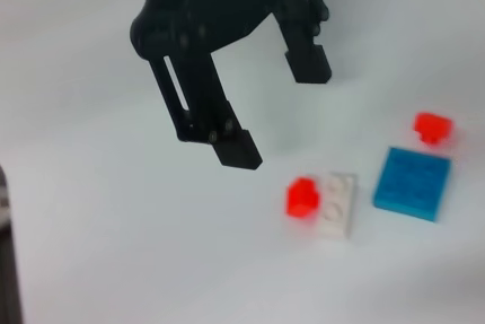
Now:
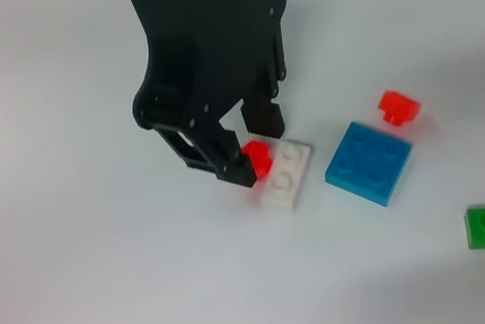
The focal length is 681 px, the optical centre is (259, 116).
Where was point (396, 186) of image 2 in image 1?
[441, 201]
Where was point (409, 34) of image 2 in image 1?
[432, 56]
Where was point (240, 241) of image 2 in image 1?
[301, 273]
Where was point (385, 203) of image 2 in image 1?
[433, 218]
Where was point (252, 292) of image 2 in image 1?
[319, 321]
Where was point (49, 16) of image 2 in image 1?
[94, 89]
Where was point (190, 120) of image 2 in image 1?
moved
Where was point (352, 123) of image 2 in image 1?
[390, 148]
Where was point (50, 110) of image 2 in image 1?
[106, 175]
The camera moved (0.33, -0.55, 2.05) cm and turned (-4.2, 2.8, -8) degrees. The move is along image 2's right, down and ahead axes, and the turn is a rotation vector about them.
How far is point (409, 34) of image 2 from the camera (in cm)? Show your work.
In image 1: (432, 56)
Lens distortion: small
With the camera's turn undone = (432, 56) rotated by (4.2, -2.8, 8) degrees = (408, 29)
Parallax in y = 29 - 34 = -5 px, too small to triangulate
Depth by eye ≈ 35.9 cm
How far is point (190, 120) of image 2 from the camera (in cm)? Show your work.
In image 1: it moved, so can't triangulate
Depth by eye ≈ 24.8 cm
